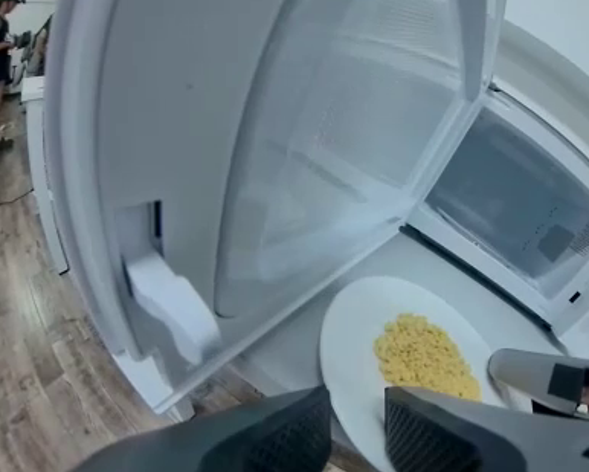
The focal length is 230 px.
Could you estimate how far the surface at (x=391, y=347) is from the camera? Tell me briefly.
115mm, roughly.
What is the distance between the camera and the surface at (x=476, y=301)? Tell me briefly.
About 236mm from the camera.
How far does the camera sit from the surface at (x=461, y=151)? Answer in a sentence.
Its depth is about 452mm.
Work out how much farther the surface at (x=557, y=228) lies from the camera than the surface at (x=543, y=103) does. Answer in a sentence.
It's 105mm deeper.
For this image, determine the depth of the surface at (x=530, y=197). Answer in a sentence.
The depth is 370mm.
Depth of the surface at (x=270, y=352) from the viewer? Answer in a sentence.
The depth is 136mm.
